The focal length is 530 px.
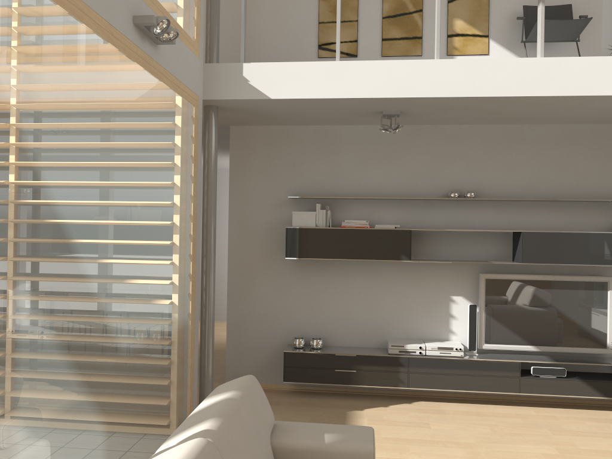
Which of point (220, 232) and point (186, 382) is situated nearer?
point (186, 382)

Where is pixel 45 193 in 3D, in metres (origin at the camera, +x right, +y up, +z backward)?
(-1.11, 0.15, -2.26)

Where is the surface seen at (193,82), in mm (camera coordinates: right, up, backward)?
(-883, 1156, -4176)

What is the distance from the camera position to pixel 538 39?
165 inches

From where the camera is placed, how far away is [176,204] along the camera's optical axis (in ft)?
12.6

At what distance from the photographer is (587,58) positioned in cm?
407

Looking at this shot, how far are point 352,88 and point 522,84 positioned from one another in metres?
1.32

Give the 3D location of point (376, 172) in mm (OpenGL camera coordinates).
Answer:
(713, 575, -5336)

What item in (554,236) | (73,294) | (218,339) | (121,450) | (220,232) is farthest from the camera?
(220,232)

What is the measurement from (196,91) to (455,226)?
2.78 metres

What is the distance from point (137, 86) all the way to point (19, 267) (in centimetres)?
145

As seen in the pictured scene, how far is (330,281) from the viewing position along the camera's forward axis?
5378mm

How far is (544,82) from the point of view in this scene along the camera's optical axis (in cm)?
411

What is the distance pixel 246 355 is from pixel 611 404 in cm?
358

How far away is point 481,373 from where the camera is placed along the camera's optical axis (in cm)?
492

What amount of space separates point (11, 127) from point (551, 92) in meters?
3.73

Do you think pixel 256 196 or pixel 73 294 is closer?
pixel 73 294

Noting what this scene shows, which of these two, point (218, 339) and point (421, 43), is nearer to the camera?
point (421, 43)

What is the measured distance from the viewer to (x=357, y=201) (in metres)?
5.35

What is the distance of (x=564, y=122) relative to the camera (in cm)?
507

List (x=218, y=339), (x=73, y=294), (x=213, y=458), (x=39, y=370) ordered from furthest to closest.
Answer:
1. (x=218, y=339)
2. (x=73, y=294)
3. (x=39, y=370)
4. (x=213, y=458)

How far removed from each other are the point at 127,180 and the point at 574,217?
418 cm

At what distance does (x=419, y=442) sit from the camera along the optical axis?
4106 millimetres
